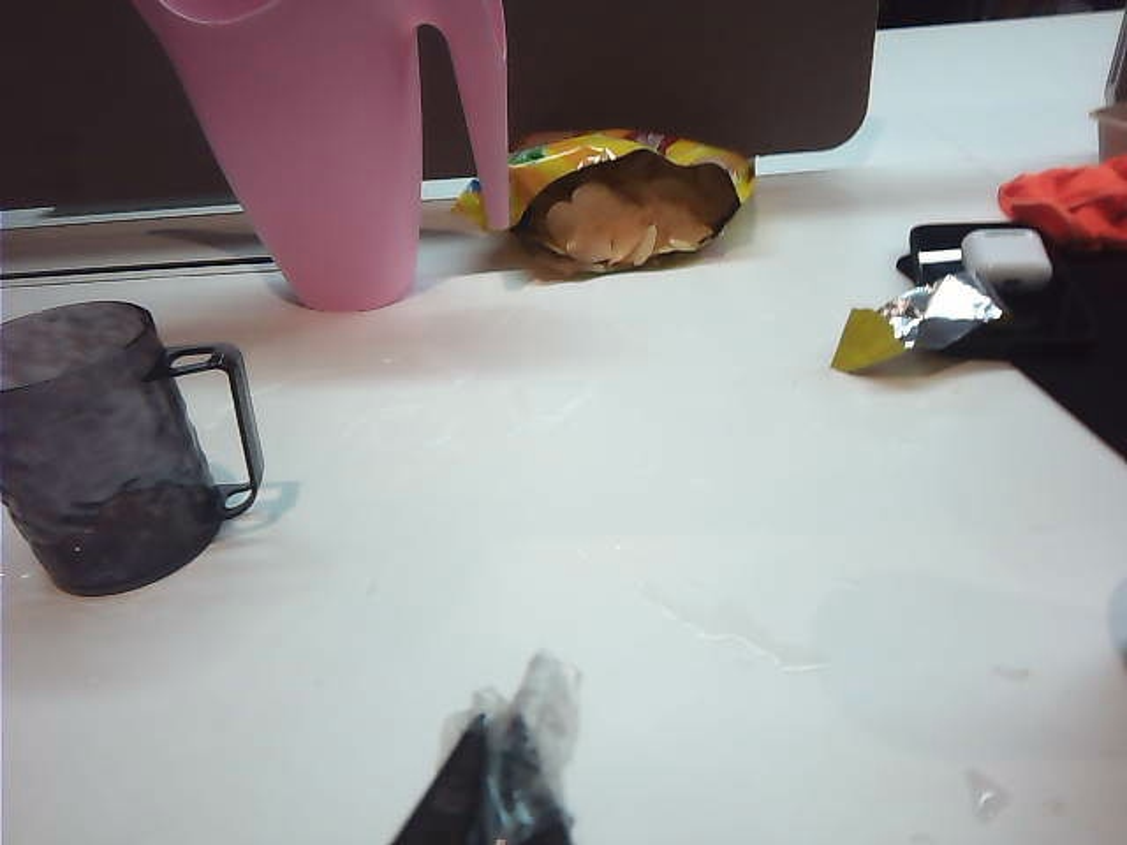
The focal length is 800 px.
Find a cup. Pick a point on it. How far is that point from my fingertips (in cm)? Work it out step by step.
Where the fingertips would meet: pixel (498, 731), depth ~ 9.6 cm
Cup: pixel (115, 502), depth ~ 30.6 cm
Ahead = object depth - fingertip depth = 30.6 - 9.6 = 21.0 cm
Right of the fingertips ~ -16.5 cm
Down from the fingertips ~ -0.6 cm
Distance = sqrt(ahead**2 + right**2 + down**2) = sqrt(21.0**2 + (-16.5)**2 + (-0.6)**2) = 26.7 cm
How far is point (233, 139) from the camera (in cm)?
48.3
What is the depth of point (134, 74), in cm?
70.3
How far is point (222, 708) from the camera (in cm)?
27.6
